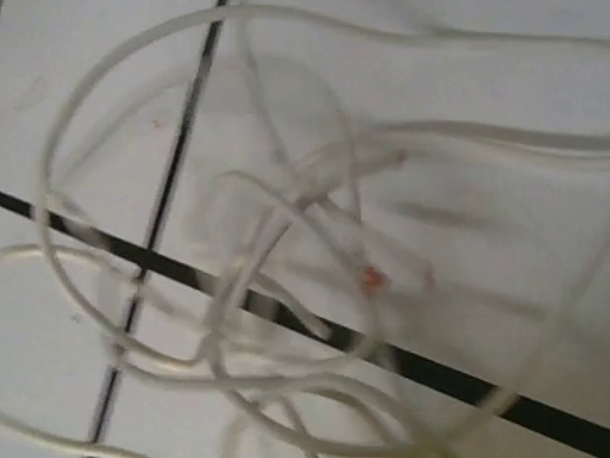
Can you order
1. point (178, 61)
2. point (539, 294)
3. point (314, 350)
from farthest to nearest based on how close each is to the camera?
point (178, 61)
point (314, 350)
point (539, 294)

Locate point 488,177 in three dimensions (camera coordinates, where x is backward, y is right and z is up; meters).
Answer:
(-0.101, 0.028, 0.008)

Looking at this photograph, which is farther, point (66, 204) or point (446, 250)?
point (66, 204)

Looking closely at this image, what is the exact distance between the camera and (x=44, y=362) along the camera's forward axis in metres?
0.160

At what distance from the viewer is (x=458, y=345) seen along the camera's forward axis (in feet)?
0.323

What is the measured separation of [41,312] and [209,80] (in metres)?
0.072

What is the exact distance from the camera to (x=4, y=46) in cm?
20.0

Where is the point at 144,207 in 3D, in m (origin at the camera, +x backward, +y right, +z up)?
(-0.148, -0.035, 0.004)

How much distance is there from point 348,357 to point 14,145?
0.124m

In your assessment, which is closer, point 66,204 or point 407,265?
point 407,265

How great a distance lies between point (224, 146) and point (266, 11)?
28 mm

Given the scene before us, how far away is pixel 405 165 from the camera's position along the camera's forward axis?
4.32 inches

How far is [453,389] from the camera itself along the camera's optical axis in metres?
0.098

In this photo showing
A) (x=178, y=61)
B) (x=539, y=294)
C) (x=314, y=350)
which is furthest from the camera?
(x=178, y=61)

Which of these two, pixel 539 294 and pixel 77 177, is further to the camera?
pixel 77 177

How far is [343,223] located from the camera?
11.5cm

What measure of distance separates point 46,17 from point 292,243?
0.114m

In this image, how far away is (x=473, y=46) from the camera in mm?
106

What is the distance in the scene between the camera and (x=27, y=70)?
0.189 meters

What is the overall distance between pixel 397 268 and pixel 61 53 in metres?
0.120

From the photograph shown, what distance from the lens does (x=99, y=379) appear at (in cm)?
14.7

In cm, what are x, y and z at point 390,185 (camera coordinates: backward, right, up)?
(-11.1, 1.4, 0.7)

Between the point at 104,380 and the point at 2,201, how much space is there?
0.069 metres
